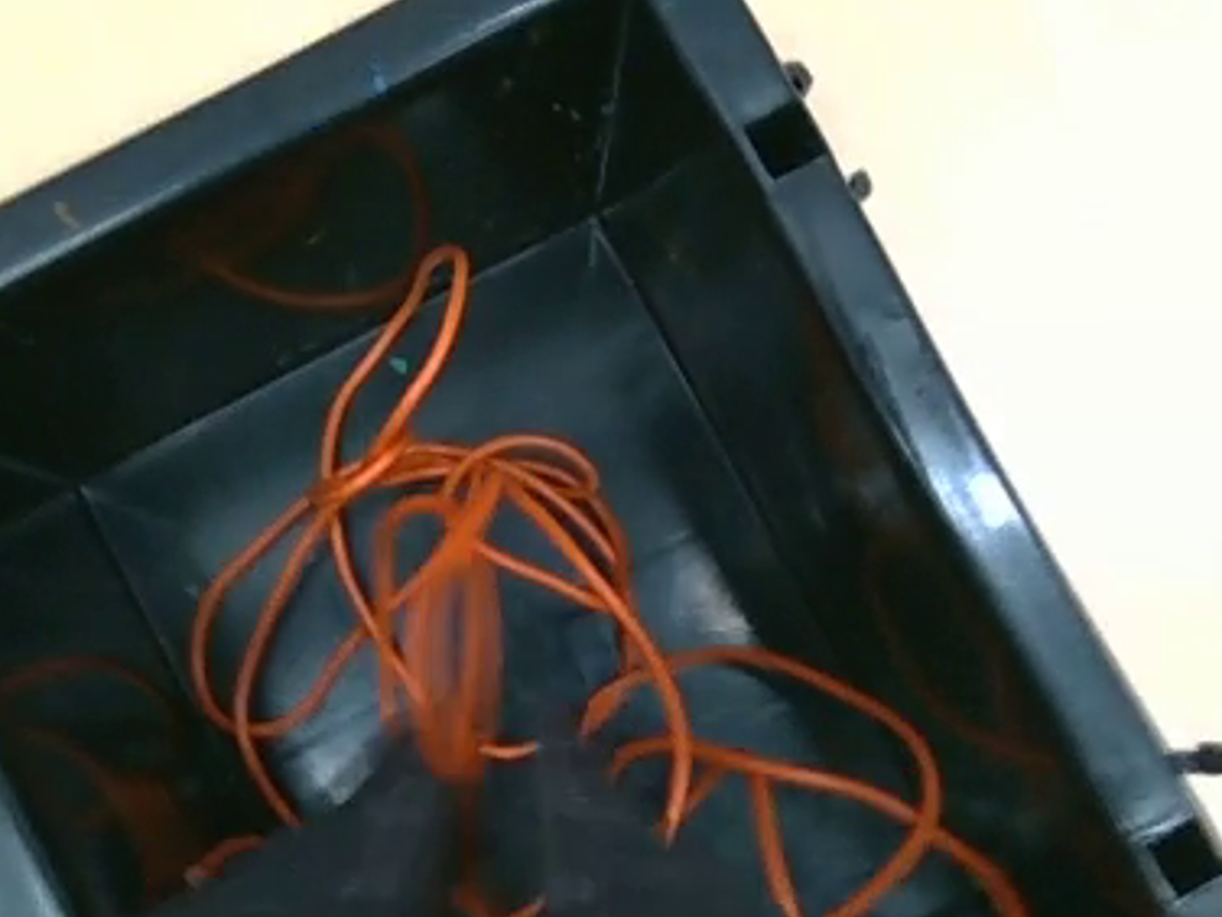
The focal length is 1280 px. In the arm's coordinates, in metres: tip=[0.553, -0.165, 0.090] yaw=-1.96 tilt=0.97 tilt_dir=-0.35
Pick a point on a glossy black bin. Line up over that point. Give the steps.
Glossy black bin: pixel (21, 437)
Going straight down, the gripper lands at: (528, 714)
Error right in the image ≈ -0.067 m
Error up in the image ≈ 0.039 m
Image right, in the arm's axes = (cos(yaw), sin(yaw)) = (cos(-1.96), sin(-1.96)) = (-0.379, -0.925)
Image up, in the arm's axes = (-sin(yaw), cos(yaw)) = (0.925, -0.379)
Move = error right × image right + error up × image up = -0.067 × (-0.379, -0.925) + 0.039 × (0.925, -0.379) = (0.061, 0.047) m
Goal = tip + move = (0.553, -0.165) + (0.061, 0.047) = (0.614, -0.118) m
Distance to move = √(0.061² + 0.047²) = 0.077 m
Already lined up (within 0.02 m)? 0.077 ≥ 0.02, so no
